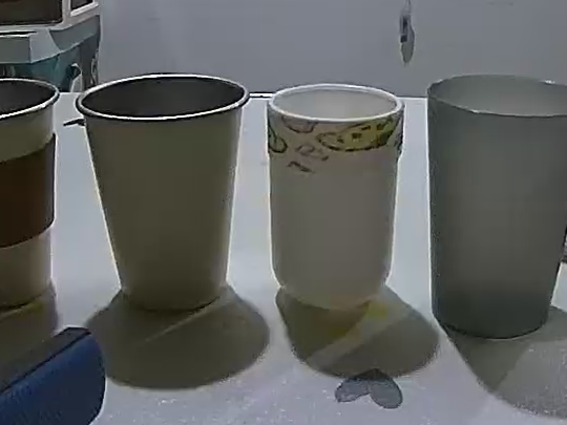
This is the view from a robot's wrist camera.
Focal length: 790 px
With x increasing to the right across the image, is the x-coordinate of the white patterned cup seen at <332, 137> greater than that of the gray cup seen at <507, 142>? no
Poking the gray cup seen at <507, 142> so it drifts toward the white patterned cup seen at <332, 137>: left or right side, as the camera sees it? right
